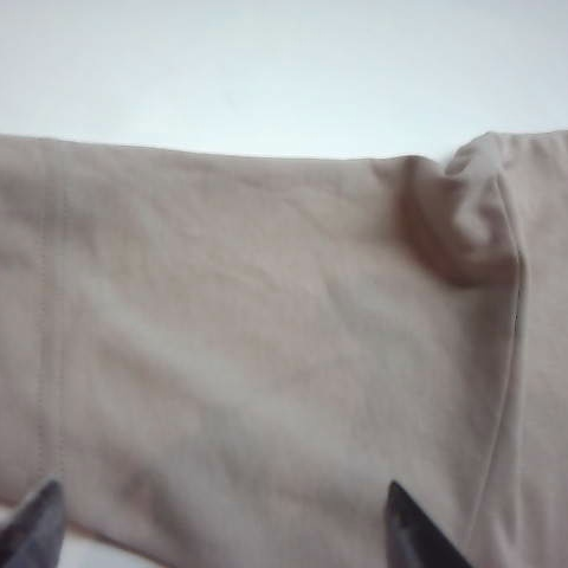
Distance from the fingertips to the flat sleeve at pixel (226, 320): 4.4 in.
